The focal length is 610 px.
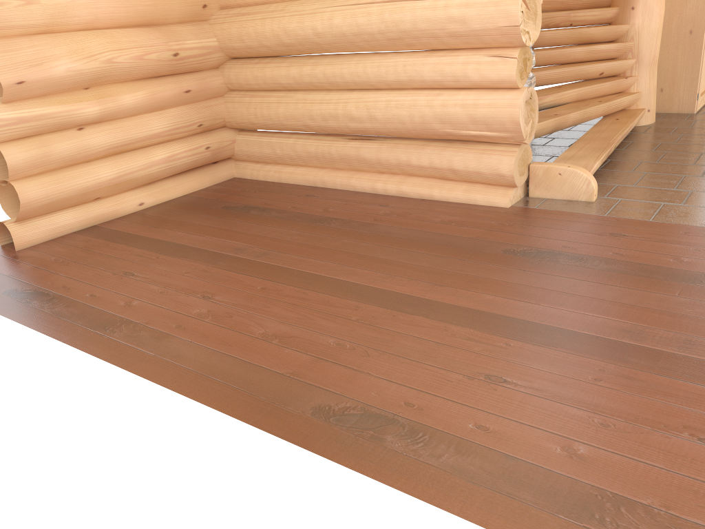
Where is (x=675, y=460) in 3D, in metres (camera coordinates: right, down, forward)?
(1.11, 0.67, 2.09)

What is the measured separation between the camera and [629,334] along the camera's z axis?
2.87m

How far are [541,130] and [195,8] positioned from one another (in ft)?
11.2

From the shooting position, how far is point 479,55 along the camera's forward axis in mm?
4529

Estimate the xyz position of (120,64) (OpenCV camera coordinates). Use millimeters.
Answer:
(-1960, -1687, 5149)

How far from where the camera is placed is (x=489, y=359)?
2774 millimetres

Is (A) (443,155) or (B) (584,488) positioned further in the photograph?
(A) (443,155)

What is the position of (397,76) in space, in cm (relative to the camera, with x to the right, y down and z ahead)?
(37, -153, 495)

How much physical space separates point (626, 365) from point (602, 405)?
1.10 feet

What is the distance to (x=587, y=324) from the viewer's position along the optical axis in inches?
118

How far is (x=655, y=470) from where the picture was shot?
6.74ft

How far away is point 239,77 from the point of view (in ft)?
19.6

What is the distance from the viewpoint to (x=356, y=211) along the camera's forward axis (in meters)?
4.99

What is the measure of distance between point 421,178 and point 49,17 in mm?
3191

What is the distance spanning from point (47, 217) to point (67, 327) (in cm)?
191

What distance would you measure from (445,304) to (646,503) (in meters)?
1.55

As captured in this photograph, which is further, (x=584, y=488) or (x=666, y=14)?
(x=666, y=14)

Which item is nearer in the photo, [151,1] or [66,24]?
[66,24]

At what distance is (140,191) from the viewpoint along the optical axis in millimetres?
5644

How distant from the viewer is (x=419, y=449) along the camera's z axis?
2257 millimetres

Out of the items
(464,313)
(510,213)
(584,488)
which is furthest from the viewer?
(510,213)

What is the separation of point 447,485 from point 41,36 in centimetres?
456

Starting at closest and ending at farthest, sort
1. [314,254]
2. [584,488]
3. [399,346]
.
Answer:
[584,488] → [399,346] → [314,254]
